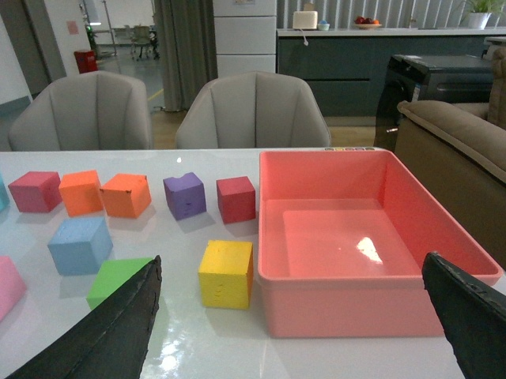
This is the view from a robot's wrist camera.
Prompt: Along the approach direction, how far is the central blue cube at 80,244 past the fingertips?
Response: 26 centimeters

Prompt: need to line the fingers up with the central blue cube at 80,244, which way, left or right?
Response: Left

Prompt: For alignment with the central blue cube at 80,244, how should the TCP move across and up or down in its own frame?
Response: Left 25 centimeters / down 21 centimeters

